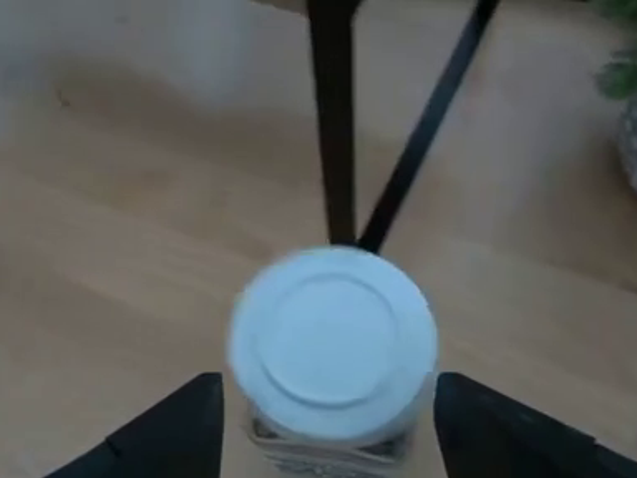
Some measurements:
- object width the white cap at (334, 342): 4 centimetres
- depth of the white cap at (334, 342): 11 centimetres
